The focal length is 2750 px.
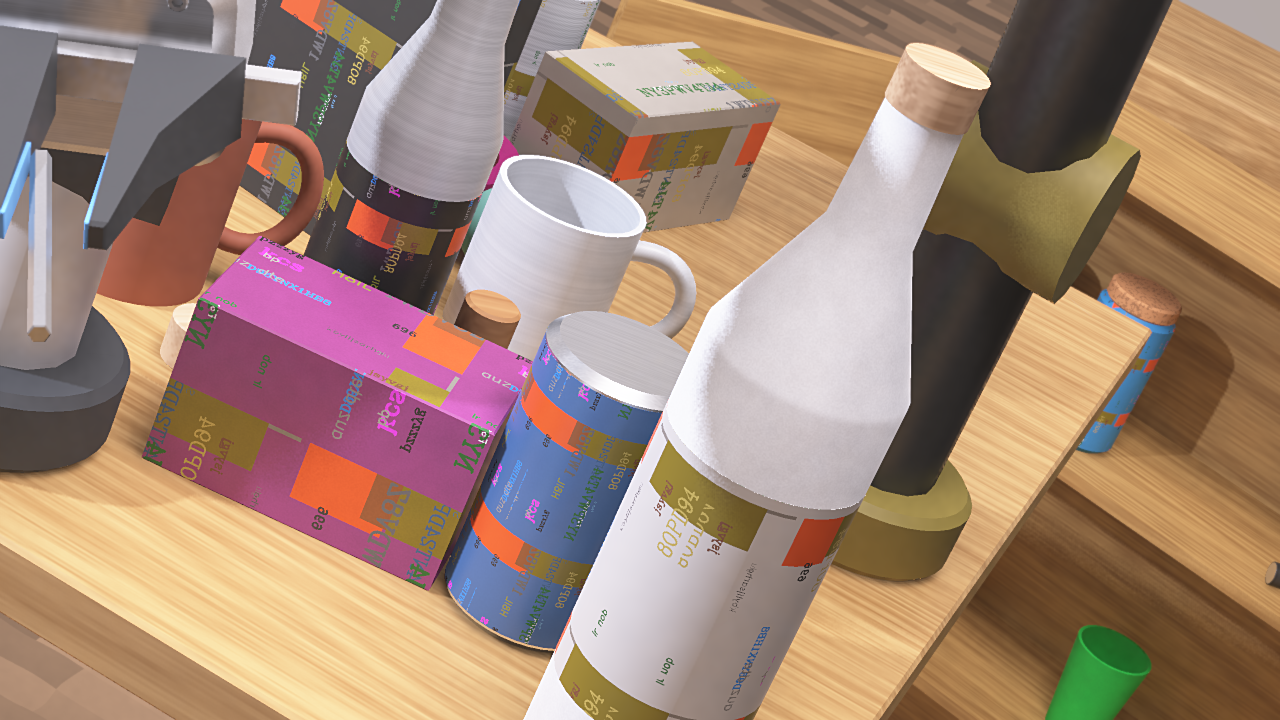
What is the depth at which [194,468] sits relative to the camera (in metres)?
1.081

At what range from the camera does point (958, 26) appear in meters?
5.227

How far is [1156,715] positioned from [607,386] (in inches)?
66.31

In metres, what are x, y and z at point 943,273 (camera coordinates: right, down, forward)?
(0.131, -0.037, 1.184)

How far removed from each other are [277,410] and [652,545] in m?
0.190

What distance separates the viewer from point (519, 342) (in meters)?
1.259

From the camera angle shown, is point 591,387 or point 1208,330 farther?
point 1208,330

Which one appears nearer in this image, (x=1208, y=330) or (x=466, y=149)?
(x=466, y=149)

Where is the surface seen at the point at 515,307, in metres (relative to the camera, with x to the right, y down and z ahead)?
(-0.052, -0.022, 1.147)

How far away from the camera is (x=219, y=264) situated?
124.8 cm

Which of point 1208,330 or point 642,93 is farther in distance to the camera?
point 1208,330

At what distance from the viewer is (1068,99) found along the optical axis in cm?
112.6

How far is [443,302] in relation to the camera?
130.1cm

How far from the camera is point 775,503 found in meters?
0.925

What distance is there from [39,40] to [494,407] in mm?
450

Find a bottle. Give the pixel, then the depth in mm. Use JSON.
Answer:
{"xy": [767, 439], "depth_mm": 916}

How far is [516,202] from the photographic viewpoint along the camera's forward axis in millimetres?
1240

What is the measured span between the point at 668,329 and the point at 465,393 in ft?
0.778
